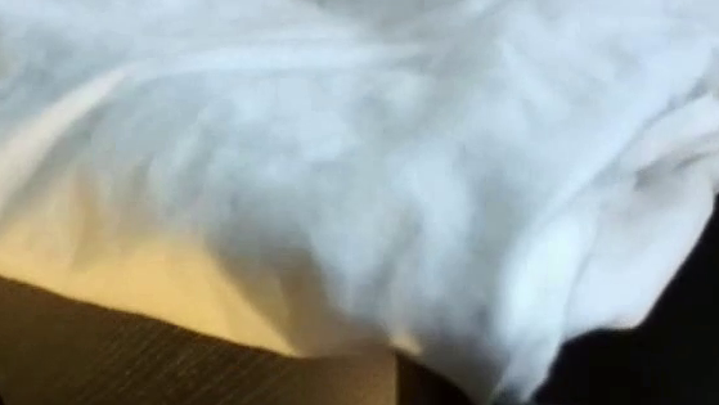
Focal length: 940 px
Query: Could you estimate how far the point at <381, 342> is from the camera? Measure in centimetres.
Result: 14.0 centimetres from the camera.
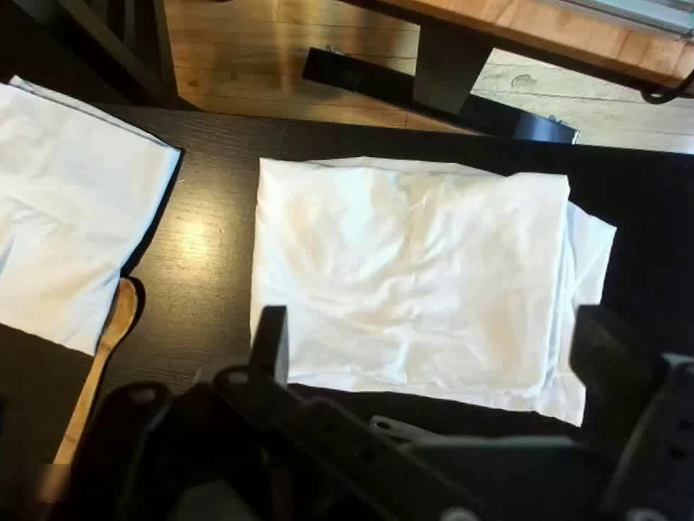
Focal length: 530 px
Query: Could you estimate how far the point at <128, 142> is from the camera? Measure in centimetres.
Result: 60.0 centimetres from the camera.
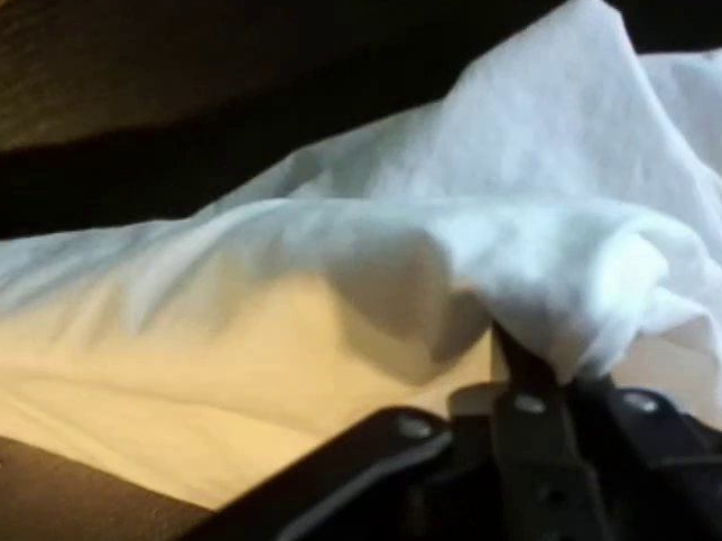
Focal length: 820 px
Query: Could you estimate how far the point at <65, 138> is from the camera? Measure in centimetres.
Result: 29.9 centimetres from the camera.
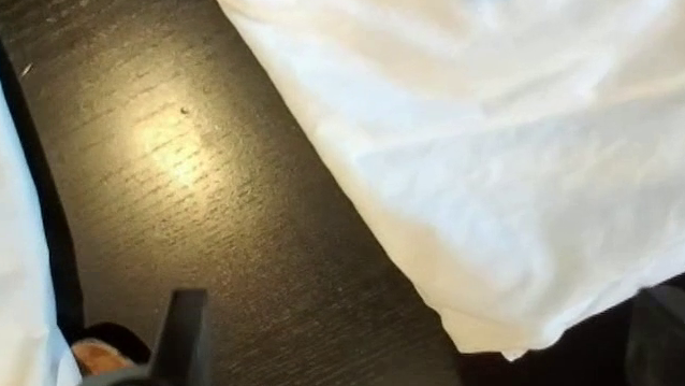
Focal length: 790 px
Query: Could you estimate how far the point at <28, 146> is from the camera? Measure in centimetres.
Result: 36.0 centimetres from the camera.
